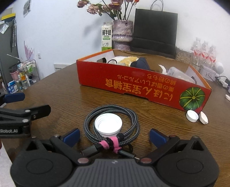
Quick check: how far is the ribbed white plastic cap located at x=108, y=125 from pixel x=109, y=86? Approx. 120 millimetres
Measure the straight-line distance from the red cardboard box located at x=143, y=87 to pixel x=76, y=113. Approx. 146 millimetres
How much is the distance from pixel x=149, y=101 to pixel x=94, y=115? Approx. 127 millimetres
Need the closer of pixel x=149, y=101 and the ribbed white plastic cap located at x=108, y=125 to the camera. The ribbed white plastic cap located at x=108, y=125
Is it the case that the red cardboard box located at x=143, y=87 lies farther from the camera than pixel x=94, y=115? Write 1 for yes and 0 for no. 1
Which is nearer in depth, pixel x=109, y=86 or pixel x=76, y=113? Pixel x=76, y=113
Find the depth of pixel x=85, y=119. Approx. 180 millimetres
